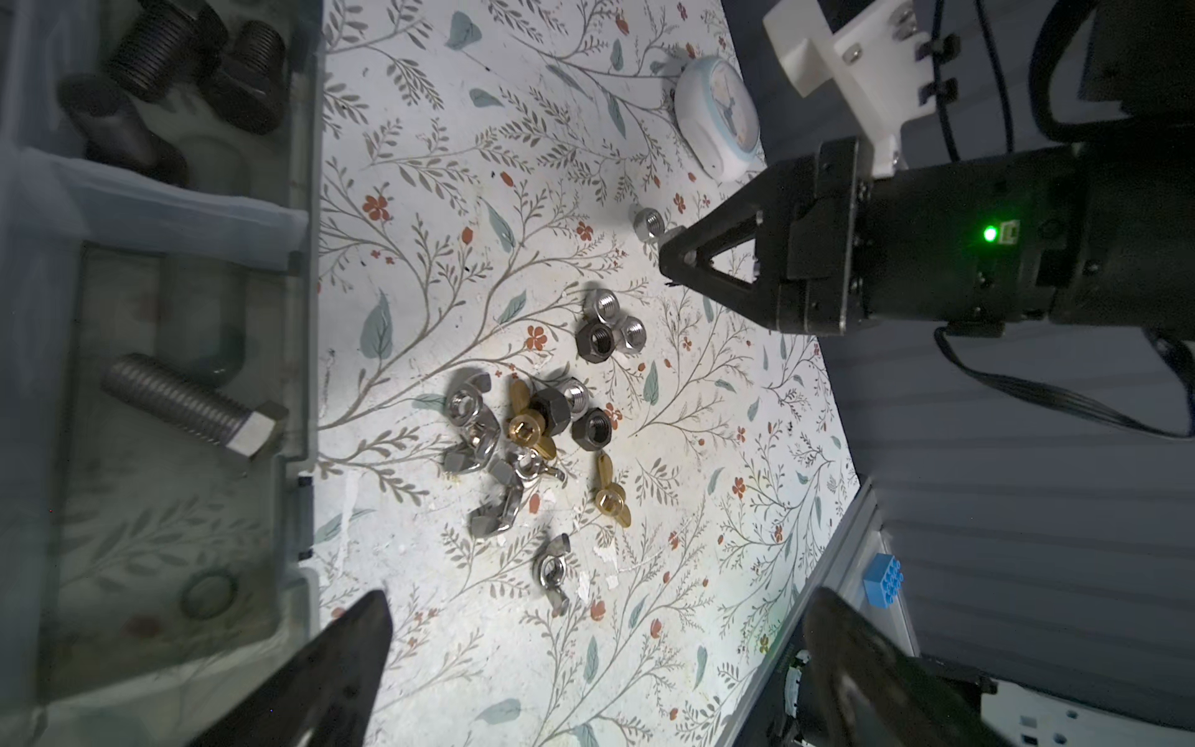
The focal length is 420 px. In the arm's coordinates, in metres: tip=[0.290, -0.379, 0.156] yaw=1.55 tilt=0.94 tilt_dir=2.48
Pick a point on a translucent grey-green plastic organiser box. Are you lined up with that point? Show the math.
Translucent grey-green plastic organiser box: pixel (134, 509)
Spot straight below the gripper: (404, 549)
Offset right in the image ~ -0.091 m
Offset up in the image ~ 0.020 m
Image right, in the arm's axes = (cos(yaw), sin(yaw)) = (cos(1.55), sin(1.55)) = (0.021, 1.000)
Image up, in the arm's axes = (-sin(yaw), cos(yaw)) = (-1.000, 0.021)
Move = offset right * image right + offset up * image up = -0.091 * (0.021, 1.000) + 0.020 * (-1.000, 0.021) = (-0.022, -0.091) m
New position = tip + move = (0.290, -0.379) + (-0.022, -0.091) = (0.268, -0.470) m
Distance to move = sqrt((-0.022)**2 + (-0.091)**2) = 0.094 m
Lined up (within 0.02 m)? 0.094 >= 0.02, so no
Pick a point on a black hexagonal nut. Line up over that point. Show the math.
Black hexagonal nut: pixel (549, 403)
Spot straight below the gripper: (404, 549)
Offset right in the image ~ 0.065 m
Offset up in the image ~ 0.069 m
Image right, in the arm's axes = (cos(yaw), sin(yaw)) = (cos(1.55), sin(1.55)) = (0.021, 1.000)
Image up, in the arm's axes = (-sin(yaw), cos(yaw)) = (-1.000, 0.021)
Move = offset right * image right + offset up * image up = 0.065 * (0.021, 1.000) + 0.069 * (-1.000, 0.021) = (-0.068, 0.066) m
New position = tip + move = (0.290, -0.379) + (-0.068, 0.066) = (0.222, -0.313) m
Distance to move = sqrt((-0.068)**2 + 0.066**2) = 0.095 m
Lined up before moving (within 0.02 m)? 0.095 >= 0.02, so no
